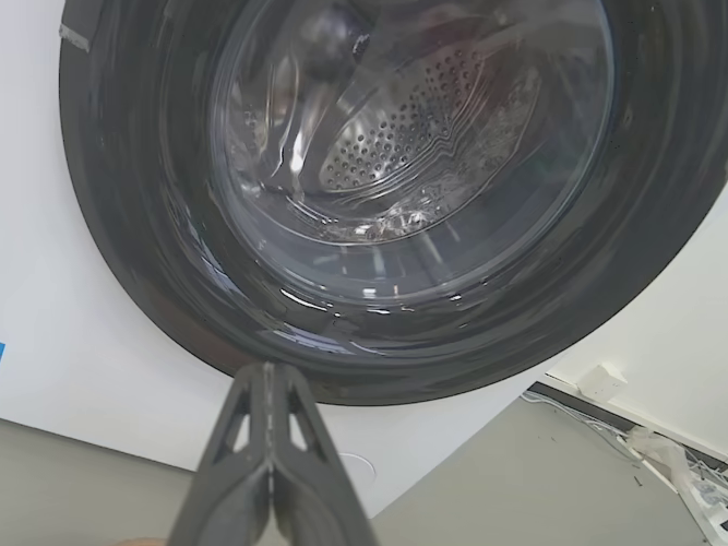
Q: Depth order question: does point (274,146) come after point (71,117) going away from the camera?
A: yes
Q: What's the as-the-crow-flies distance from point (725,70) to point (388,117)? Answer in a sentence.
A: I get 222 mm.
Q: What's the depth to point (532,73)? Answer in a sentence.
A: It's 427 mm away.
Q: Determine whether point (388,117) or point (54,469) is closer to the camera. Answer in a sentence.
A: Point (388,117) is nearer.
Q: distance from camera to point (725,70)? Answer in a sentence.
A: I'd estimate 393 mm.
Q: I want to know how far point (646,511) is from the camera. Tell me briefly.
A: Roughly 1235 mm.
